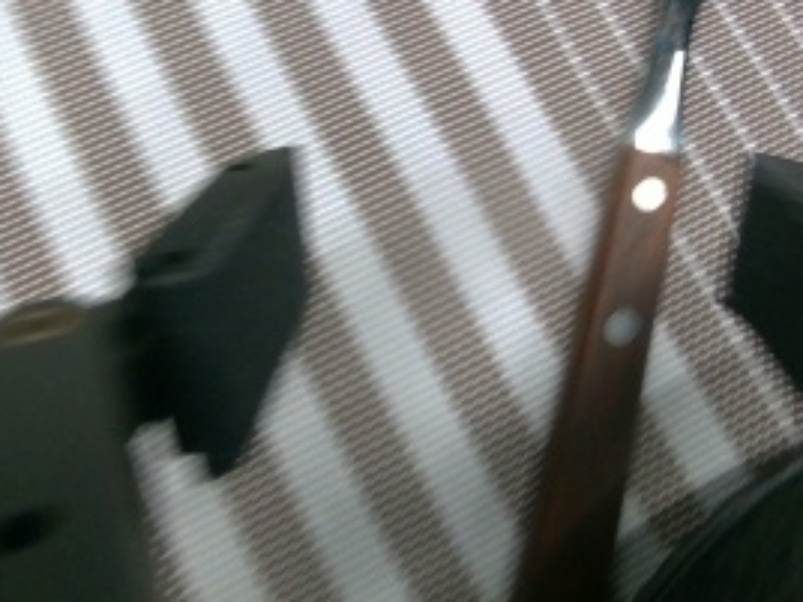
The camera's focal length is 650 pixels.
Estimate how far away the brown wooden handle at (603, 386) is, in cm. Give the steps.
Real size ≈ 1.4 cm
Edge pixels: (566, 379), (639, 394)
Size in pixels = √((639 - 566)² + (394 - 379)²) = 75 px
Depth = focal length × real size / size in pixels = 650 × 1.4 / 75 = 12.1 cm
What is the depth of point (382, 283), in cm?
12.6
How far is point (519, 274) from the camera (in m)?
0.129
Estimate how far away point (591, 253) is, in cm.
13.1
